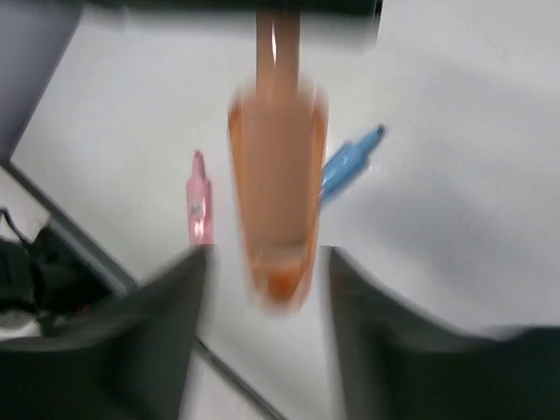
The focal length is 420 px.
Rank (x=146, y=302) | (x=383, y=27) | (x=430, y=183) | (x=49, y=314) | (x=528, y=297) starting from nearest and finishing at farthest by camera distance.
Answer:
(x=146, y=302), (x=528, y=297), (x=430, y=183), (x=383, y=27), (x=49, y=314)

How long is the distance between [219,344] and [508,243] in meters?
0.289

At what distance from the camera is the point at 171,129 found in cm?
50.6

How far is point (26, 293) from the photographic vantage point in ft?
1.386

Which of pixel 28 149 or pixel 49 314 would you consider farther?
pixel 28 149

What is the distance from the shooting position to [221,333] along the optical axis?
1.438ft

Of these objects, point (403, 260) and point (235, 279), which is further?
point (235, 279)

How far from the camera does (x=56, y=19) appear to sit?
24.60 inches

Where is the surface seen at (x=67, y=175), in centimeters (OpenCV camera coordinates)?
(-29.2, -4.7, 57.6)

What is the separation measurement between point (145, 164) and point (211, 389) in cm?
27.0

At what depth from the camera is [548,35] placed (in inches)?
13.57

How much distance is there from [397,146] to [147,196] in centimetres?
29.6

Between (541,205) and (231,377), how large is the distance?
1.058 ft

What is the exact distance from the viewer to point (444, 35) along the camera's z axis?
382 mm

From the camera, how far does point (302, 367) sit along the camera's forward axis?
396 mm

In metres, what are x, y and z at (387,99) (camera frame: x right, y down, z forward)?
(0.102, -0.105, 0.397)

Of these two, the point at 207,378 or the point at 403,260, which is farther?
the point at 207,378

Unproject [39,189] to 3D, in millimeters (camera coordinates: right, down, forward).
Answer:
(-343, -29, 598)

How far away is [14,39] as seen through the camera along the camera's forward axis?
59.7cm

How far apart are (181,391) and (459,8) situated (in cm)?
40.3

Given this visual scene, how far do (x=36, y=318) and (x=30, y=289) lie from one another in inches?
1.68

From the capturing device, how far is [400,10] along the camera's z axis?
0.404 meters

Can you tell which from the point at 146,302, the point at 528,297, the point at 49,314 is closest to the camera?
the point at 146,302
